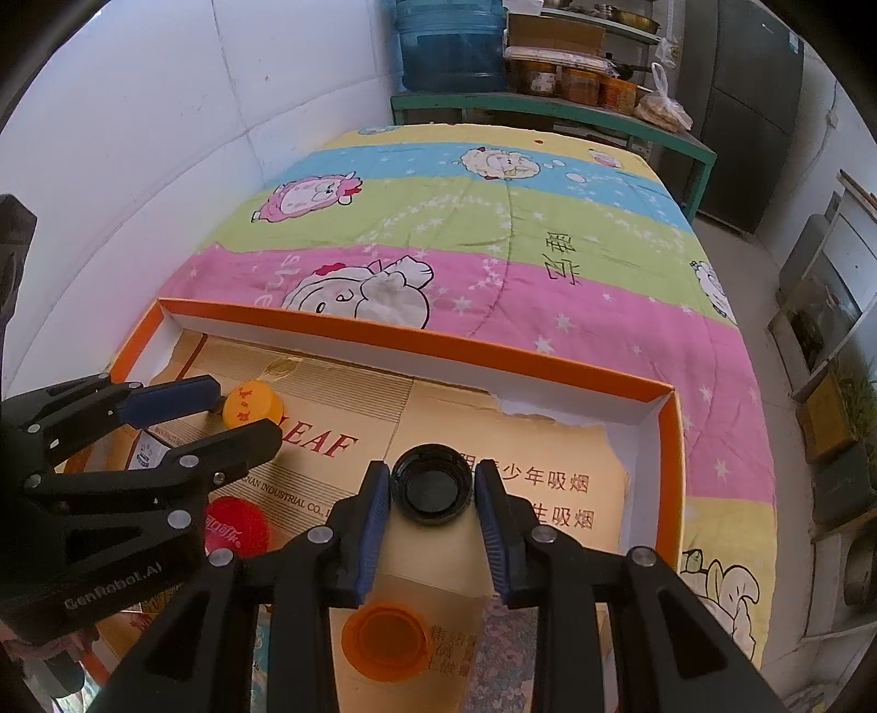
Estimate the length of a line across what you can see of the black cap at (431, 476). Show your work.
Actual size ≈ 3.0 cm
Endpoints: (431, 443), (431, 524)
Size in the image = 524 − 443 = 81 px
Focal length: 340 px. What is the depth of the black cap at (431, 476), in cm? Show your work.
Distance = focal length × actual size ÷ size in the image = 340 × 3.0 ÷ 81 = 12.6 cm
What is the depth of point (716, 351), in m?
0.159
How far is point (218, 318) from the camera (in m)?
0.163
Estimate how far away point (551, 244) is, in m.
0.214
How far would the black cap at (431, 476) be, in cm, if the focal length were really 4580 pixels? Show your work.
Distance = focal length × actual size ÷ size in the image = 4580 × 3.0 ÷ 81 = 169.6 cm
